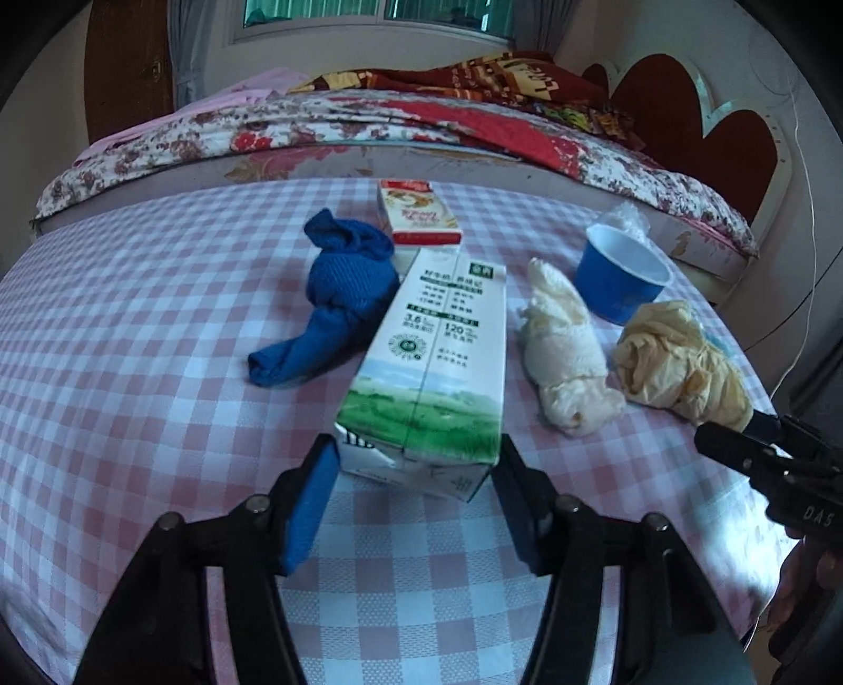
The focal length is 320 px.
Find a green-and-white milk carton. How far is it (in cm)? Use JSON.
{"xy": [427, 359], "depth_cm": 12.4}
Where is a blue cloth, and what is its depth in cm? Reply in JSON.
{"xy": [337, 295], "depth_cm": 15.5}
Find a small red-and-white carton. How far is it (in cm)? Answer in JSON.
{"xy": [419, 216], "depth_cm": 21.8}
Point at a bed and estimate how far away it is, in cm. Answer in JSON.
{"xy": [369, 128], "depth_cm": 36.3}
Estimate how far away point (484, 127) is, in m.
0.388
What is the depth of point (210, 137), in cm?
31.8
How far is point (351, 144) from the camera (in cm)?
36.9
